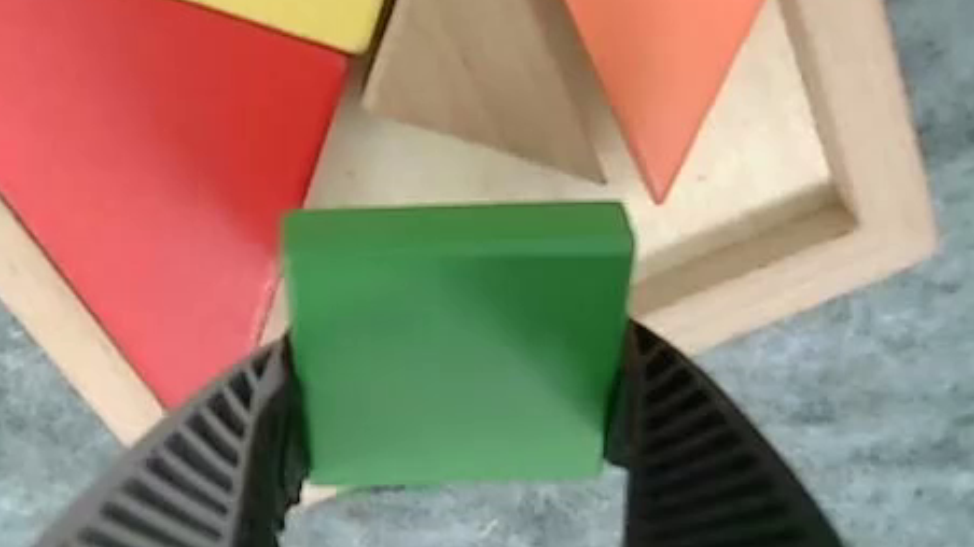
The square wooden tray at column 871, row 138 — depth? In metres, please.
0.128 metres
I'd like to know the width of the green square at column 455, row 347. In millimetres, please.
37 millimetres
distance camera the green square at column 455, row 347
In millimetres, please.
111 millimetres
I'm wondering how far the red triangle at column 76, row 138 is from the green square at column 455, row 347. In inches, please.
2.1 inches
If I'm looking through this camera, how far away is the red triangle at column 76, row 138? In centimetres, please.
12.3 centimetres
